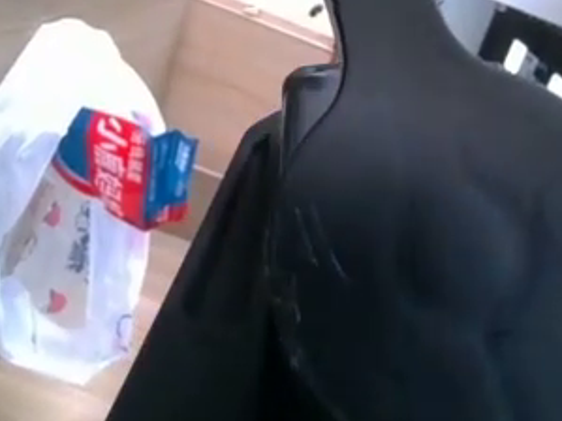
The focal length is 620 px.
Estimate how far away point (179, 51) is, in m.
1.009
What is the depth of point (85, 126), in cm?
57.3
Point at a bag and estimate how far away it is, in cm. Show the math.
Pixel: (64, 252)
Edges: (35, 369), (80, 22)
Span in pixels = sqrt((80 - 35)**2 + (369 - 22)**2) = 350 px
Actual span ~ 34.3 cm
Distance = focal length * actual span / span in pixels = 620 * 34.3 / 350 = 60.8 cm
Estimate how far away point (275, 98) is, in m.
1.016
